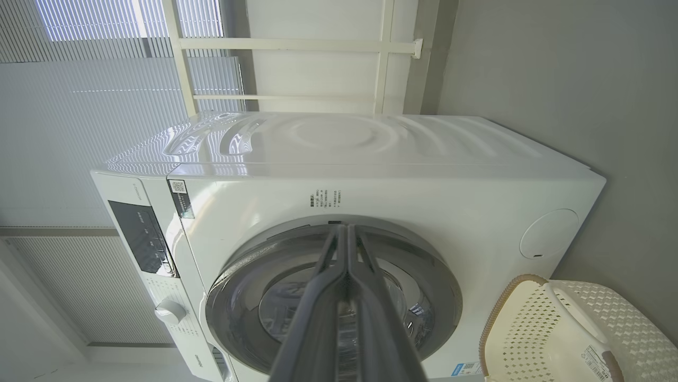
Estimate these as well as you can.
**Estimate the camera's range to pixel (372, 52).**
93.5 cm

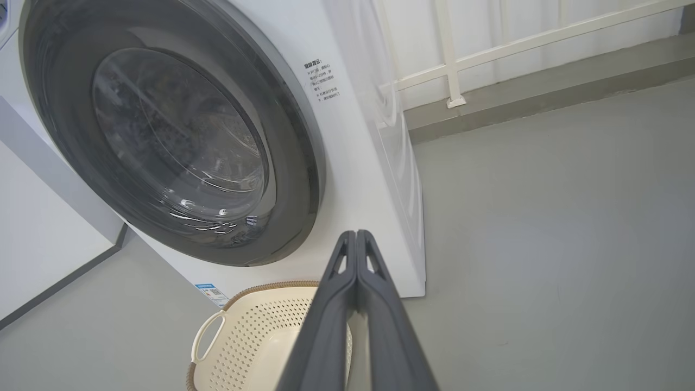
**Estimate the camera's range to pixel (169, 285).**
89.3 cm

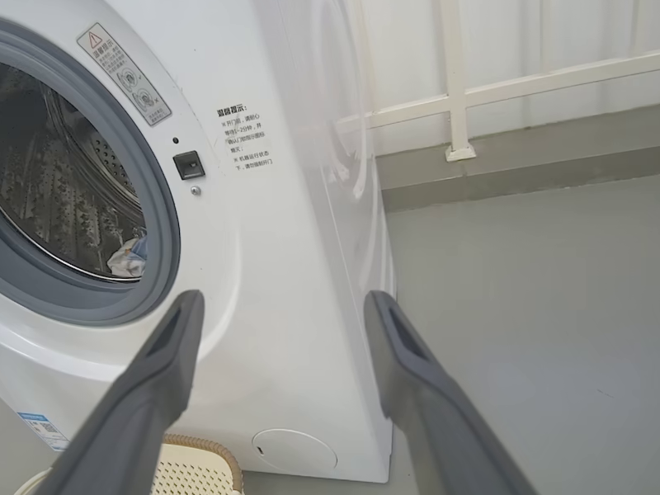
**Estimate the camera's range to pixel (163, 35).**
22.7 cm

